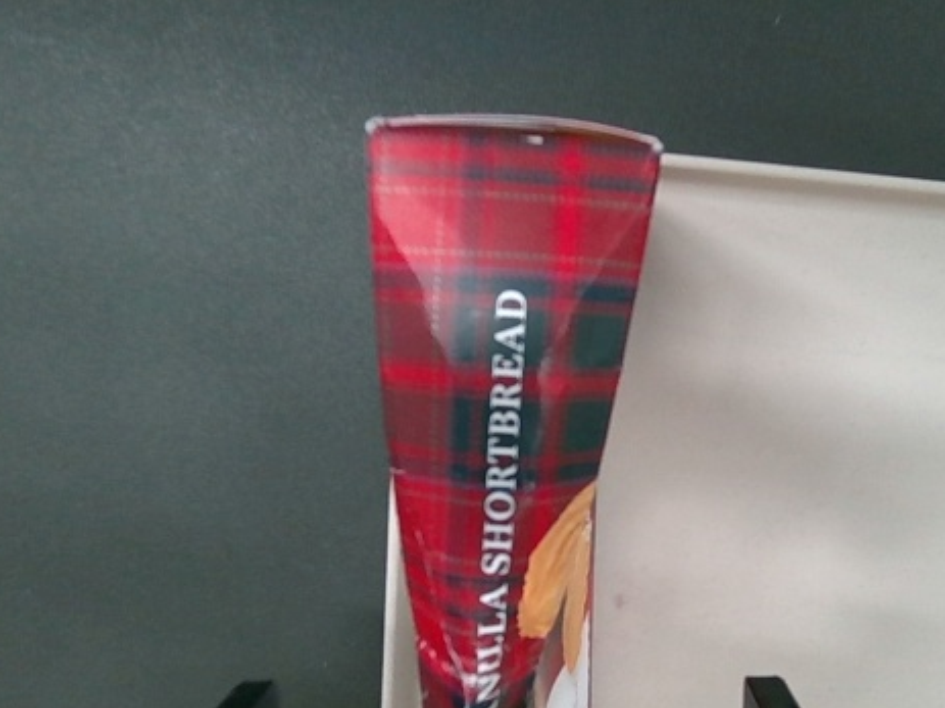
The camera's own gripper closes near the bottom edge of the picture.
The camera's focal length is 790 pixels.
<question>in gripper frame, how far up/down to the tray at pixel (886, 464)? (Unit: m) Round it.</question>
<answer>0.03 meters up</answer>
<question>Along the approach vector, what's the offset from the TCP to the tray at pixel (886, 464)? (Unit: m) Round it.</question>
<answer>~0.08 meters</answer>
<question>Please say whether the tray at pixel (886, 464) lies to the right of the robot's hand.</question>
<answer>yes</answer>
